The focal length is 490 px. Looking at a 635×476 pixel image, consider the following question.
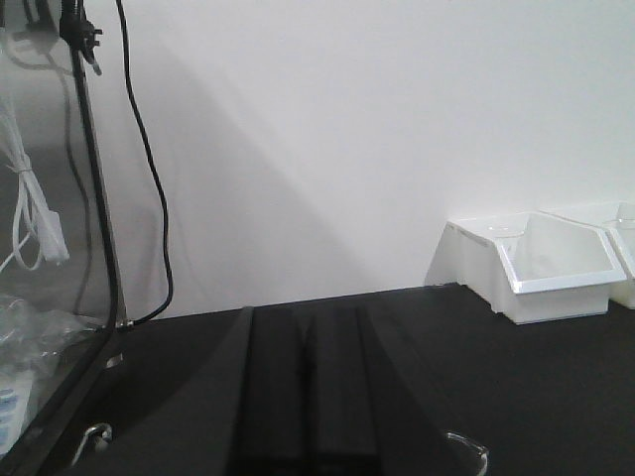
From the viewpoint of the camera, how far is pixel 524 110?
83.5cm

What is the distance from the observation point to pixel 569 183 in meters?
0.861

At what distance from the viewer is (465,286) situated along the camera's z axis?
2.730 ft

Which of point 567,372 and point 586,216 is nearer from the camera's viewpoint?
point 567,372

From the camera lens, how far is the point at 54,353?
0.538 meters

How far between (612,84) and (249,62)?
616mm

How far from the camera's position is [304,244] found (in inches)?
33.15

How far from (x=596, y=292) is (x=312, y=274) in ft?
1.390

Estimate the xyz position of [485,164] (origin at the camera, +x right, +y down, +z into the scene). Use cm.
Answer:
(31.0, -8.9, 84.5)

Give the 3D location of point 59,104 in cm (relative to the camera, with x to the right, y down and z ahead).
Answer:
(-31.4, -14.2, 63.0)

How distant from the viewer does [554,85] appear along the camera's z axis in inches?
32.74

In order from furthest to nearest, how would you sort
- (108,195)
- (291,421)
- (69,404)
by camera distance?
(108,195)
(69,404)
(291,421)

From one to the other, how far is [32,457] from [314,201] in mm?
544

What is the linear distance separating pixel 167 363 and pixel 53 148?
0.316 metres

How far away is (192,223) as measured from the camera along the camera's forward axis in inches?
32.37

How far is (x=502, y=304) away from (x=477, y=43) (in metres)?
0.428

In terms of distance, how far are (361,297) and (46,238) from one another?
49.6 centimetres

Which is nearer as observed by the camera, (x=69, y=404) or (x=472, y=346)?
(x=69, y=404)

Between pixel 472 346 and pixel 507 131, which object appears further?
pixel 507 131

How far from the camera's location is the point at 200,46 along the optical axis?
78.9 cm

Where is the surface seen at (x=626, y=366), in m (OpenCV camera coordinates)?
(0.351, 0.165, 0.537)

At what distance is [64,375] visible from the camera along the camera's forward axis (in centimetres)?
52.8

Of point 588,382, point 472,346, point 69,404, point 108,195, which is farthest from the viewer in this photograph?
point 108,195
